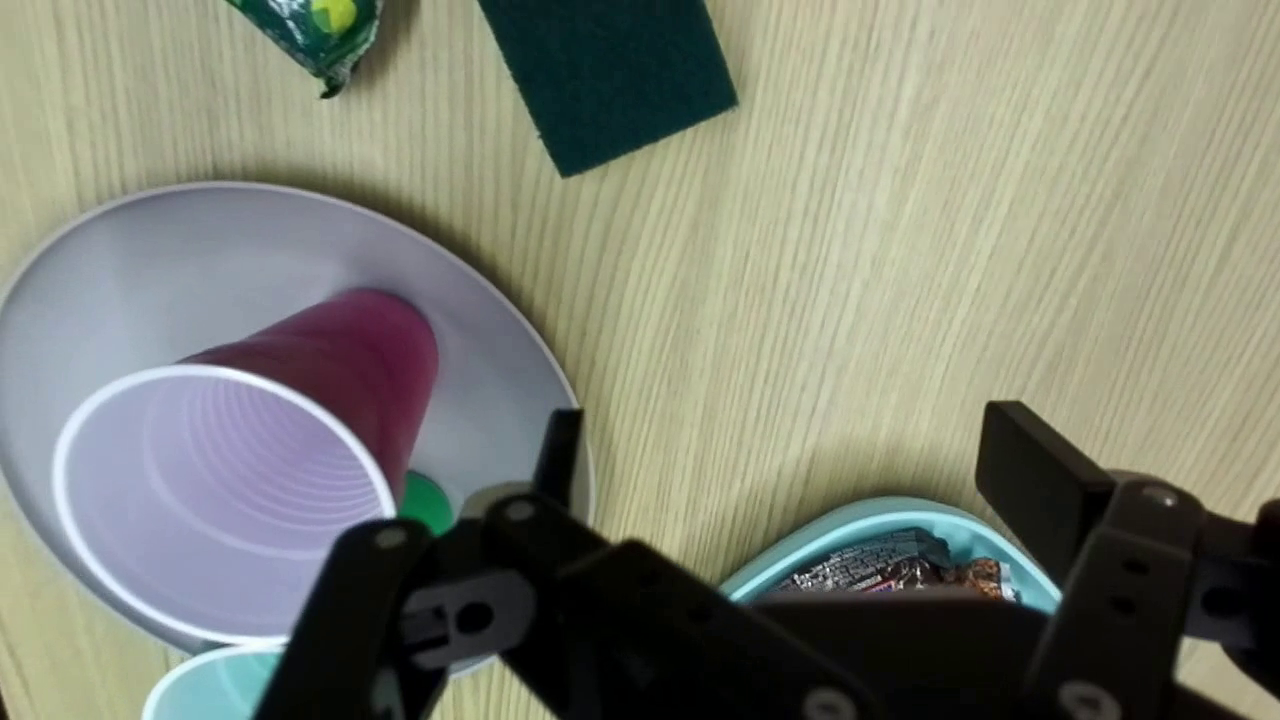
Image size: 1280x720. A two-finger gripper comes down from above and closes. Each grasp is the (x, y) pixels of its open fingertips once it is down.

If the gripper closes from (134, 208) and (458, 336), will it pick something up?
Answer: No

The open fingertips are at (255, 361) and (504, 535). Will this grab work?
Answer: No

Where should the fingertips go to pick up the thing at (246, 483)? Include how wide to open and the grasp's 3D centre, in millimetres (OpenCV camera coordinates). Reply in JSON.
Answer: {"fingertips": [[166, 333], [399, 497]], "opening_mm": 90, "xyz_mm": [-119, 19, 244]}

